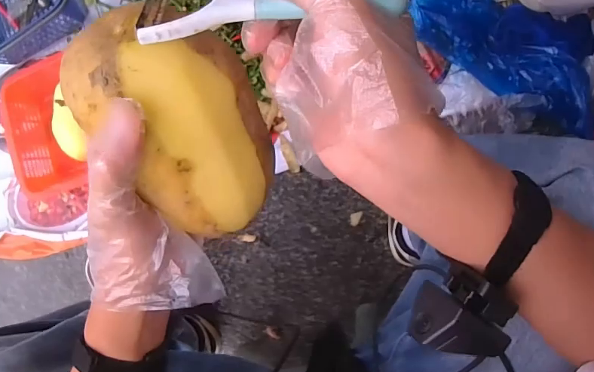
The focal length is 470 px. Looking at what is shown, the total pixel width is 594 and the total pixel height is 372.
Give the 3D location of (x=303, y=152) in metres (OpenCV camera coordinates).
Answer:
(0.004, -0.018, 0.247)

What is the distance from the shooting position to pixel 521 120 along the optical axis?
0.791 m

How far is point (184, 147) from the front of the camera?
9.72 inches

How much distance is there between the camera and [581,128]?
690 millimetres

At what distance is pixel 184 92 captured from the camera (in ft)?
0.770

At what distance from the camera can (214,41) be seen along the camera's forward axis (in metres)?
0.248

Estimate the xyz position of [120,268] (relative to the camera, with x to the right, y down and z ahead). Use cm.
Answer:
(-10.5, 4.8, 26.0)

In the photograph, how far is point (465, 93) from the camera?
0.754m

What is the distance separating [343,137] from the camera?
0.210 meters

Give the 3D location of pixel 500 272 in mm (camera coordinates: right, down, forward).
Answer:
(109, 42, 228)

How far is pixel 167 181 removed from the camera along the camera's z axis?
9.90 inches

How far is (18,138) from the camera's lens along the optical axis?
64.5cm
